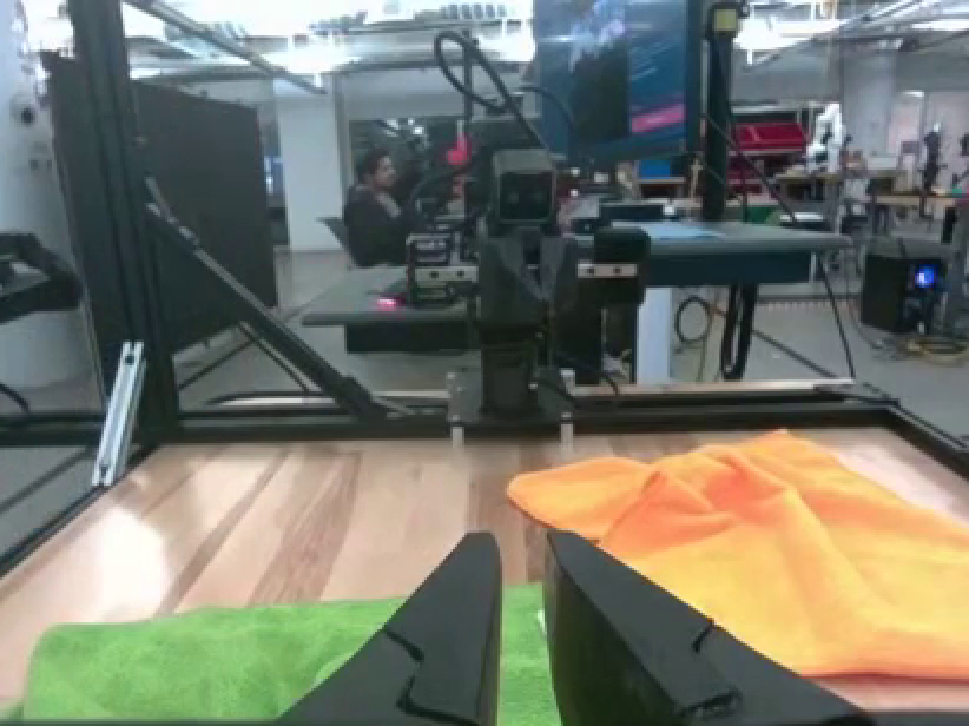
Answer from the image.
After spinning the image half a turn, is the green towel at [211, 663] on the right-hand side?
yes
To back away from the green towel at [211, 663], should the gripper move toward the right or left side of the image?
right
